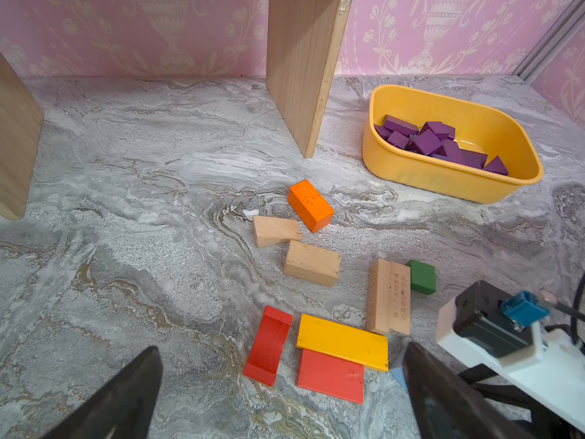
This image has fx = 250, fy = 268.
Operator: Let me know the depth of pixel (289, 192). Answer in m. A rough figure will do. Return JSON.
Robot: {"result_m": 0.33}
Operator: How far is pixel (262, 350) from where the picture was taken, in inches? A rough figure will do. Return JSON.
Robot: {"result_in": 9}
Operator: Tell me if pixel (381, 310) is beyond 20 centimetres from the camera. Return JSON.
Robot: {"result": true}
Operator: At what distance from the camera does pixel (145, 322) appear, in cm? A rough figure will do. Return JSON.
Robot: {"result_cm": 25}
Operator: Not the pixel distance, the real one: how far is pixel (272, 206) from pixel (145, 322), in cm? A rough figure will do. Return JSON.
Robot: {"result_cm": 19}
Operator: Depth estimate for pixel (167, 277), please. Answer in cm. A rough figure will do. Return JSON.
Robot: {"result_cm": 27}
